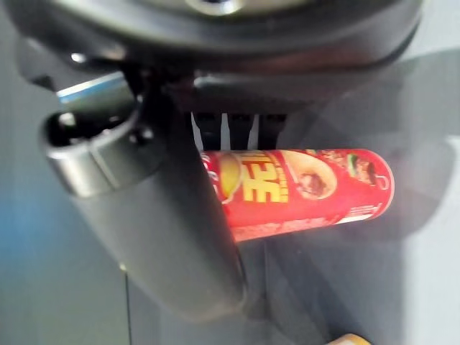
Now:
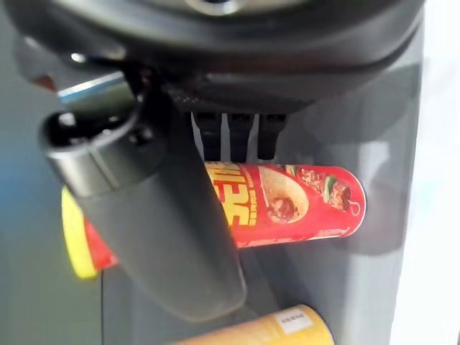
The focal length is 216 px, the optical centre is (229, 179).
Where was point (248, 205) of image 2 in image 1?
moved
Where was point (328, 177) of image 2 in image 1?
moved
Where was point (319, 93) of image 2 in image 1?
on the gripper
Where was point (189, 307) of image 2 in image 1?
on the gripper
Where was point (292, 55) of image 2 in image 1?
on the gripper
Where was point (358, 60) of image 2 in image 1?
on the gripper
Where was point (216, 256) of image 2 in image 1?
on the gripper
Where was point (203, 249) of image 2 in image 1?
on the gripper
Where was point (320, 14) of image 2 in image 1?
on the gripper
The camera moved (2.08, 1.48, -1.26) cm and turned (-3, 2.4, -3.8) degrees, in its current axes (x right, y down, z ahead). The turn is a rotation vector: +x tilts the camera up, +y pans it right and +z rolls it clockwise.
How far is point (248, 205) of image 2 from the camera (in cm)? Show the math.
Same point in image 1: it moved, so can't triangulate
Depth ≈ 12.1 cm
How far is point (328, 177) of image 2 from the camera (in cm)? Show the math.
Same point in image 1: it moved, so can't triangulate
Depth ≈ 14.8 cm
